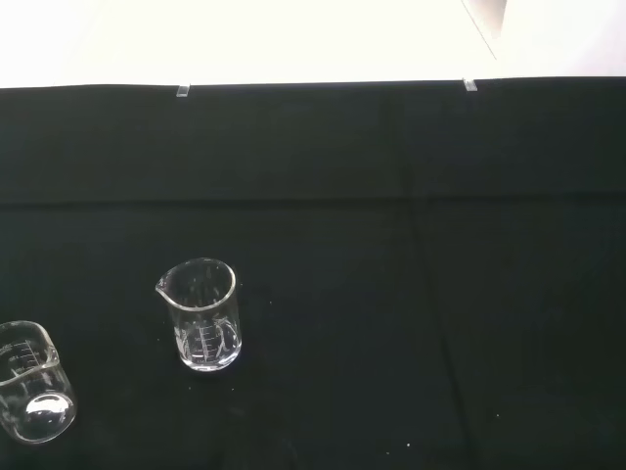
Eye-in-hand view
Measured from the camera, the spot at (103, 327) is 649 millimetres away.
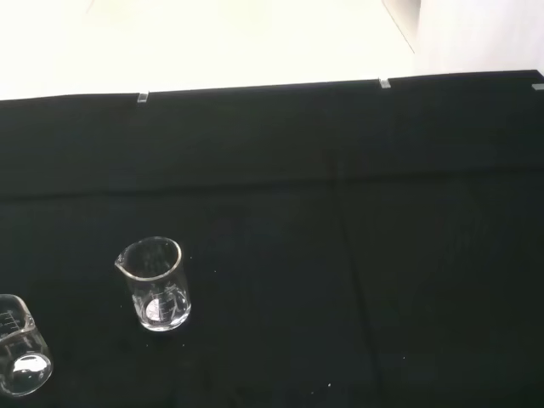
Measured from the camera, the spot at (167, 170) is 888 millimetres away.
